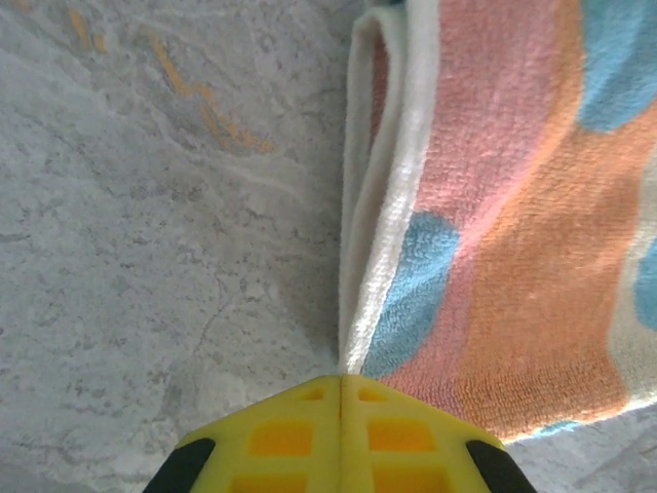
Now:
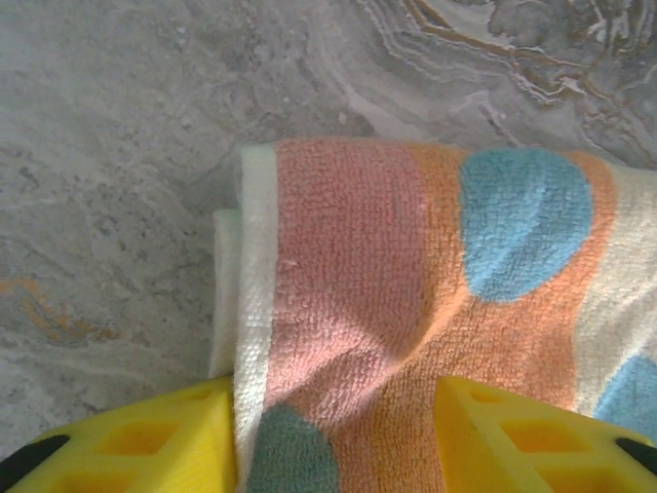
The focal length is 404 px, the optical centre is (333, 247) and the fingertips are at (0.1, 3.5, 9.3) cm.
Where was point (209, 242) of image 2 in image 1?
[348, 70]
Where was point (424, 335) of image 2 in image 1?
[538, 156]
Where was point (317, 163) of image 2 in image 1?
out of view
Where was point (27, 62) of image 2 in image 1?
out of view
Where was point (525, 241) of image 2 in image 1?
[621, 70]
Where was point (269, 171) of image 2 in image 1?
out of view
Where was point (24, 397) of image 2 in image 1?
[201, 197]
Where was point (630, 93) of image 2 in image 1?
out of view
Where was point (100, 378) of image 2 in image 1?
[259, 187]
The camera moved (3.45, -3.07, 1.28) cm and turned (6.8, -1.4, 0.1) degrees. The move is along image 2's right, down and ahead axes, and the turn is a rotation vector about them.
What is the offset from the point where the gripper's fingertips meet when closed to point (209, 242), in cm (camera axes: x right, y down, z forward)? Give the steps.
Match in image 1: (348, 70)
Lens distortion: small
Corrected for the turn = (348, 70) rotated by (-6.8, 1.4, -0.1) degrees = (357, 124)
Shift in x = 357 - 209 = 148 px
Pixels from centre = 357 - 333 = 24 px
Depth = (focal length · move right - pixels from centre · move ahead) / shift = (404 · 3.45 - 24 · 1.28) / 148 = (1393.8 - 30.72) / 148 = 1363.08 / 148 = 9.2 cm
Right of the camera = (x - centre x) · depth / focal length = (209 - 333) · 9.2 / 404 = -2.8 cm
Down from the camera = (y - centre y) · depth / focal length = (242 - 247) · 9.2 / 404 = -0.1 cm
From the fingertips = (right, down, depth) - fingertips = (-2.8, -0.1, 9.2) - (0.1, 3.5, 9.3) = (-2.9, -3.6, -0.1) cm
Would closing now pinch that exact spot? no
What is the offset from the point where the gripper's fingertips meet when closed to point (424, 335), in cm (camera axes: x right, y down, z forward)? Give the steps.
Match in image 1: (538, 156)
Lens distortion: small
Corrected for the turn = (538, 156) rotated by (-6.8, 1.4, -0.1) degrees = (546, 204)
Shift in y = 204 - 335 = -131 px
Pixels from centre = 204 - 247 = -43 px
Depth = (focal length · move down - pixels from centre · move ahead) / shift = (404 · (-3.07) - (-43) · 1.28) / (-131) = (-1240.28 - (-55.04)) / (-131) = -1185.24 / (-131) = 9.0 cm
Right of the camera = (x - centre x) · depth / focal length = (424 - 333) · 9.0 / 404 = 2.0 cm
Down from the camera = (y - centre y) · depth / focal length = (335 - 247) · 9.0 / 404 = 2.0 cm
From the fingertips = (right, down, depth) - fingertips = (2.0, 2.0, 9.0) - (0.1, 3.5, 9.3) = (1.9, -1.5, -0.3) cm
Would closing now pinch that exact spot? maybe
